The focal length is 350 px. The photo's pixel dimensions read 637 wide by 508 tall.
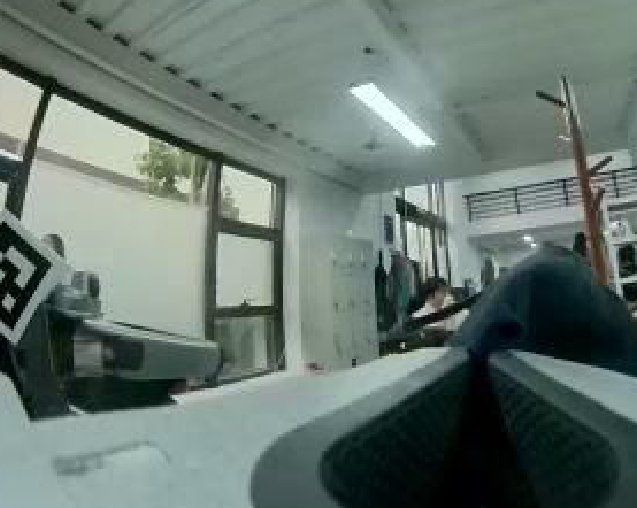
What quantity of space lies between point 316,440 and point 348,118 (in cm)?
360.4

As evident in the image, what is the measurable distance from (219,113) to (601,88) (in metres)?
3.627

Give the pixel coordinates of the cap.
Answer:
(550, 295)

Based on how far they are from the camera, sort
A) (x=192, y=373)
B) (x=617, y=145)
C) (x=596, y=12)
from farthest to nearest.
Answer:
1. (x=617, y=145)
2. (x=596, y=12)
3. (x=192, y=373)

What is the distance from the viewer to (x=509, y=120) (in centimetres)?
308.8

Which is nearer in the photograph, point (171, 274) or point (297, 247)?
point (171, 274)

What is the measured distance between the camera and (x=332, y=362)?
3819 millimetres

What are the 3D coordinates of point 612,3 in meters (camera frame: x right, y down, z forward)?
(1.727, -1.613, 1.279)

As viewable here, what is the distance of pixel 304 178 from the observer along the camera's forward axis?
4.298 metres

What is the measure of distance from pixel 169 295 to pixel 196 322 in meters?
0.367

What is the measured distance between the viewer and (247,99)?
319.8 cm

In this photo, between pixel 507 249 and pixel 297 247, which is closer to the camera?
pixel 297 247

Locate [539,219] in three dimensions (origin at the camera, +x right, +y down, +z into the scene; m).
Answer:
(3.417, -0.454, 4.745)

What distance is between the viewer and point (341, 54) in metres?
2.390

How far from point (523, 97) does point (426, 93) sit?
1.039m

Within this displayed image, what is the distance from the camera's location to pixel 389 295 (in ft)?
16.325

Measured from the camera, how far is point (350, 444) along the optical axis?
0.267ft

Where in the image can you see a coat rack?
(582,173)

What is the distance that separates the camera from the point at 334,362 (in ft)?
12.486
